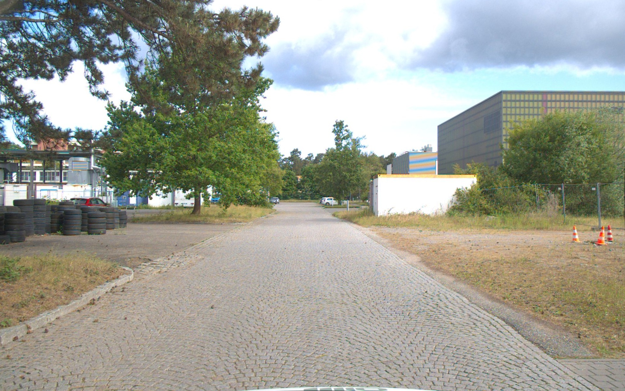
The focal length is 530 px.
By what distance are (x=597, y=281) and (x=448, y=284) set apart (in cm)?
279

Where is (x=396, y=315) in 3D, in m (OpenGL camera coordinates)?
(1.02, -1.52, -6.82)

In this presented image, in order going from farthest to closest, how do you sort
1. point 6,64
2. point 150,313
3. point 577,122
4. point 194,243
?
point 577,122, point 194,243, point 6,64, point 150,313

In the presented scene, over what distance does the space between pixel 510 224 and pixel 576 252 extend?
1254 centimetres

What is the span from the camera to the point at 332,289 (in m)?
8.71

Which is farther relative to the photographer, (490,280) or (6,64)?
(6,64)

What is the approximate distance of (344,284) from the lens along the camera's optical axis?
924 centimetres

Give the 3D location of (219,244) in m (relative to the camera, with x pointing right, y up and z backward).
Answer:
(-3.26, -1.65, -17.45)

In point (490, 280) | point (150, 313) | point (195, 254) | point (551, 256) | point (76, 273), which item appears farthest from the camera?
point (195, 254)

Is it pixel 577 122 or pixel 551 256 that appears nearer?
pixel 551 256

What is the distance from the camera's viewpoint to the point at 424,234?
21404mm

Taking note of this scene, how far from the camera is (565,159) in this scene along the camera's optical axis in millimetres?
30742

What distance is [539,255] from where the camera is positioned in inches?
520

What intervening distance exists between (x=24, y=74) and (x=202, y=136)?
1723 cm

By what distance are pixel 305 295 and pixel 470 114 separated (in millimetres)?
50774

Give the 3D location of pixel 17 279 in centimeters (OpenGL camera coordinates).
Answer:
(-448, -124, -785)

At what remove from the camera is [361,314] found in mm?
6948

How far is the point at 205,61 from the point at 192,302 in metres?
6.21

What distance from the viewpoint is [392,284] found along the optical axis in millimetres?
9244

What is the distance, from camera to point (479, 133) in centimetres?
5286

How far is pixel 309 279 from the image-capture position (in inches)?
387

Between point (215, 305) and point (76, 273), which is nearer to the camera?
point (215, 305)

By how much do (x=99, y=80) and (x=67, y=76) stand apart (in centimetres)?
484
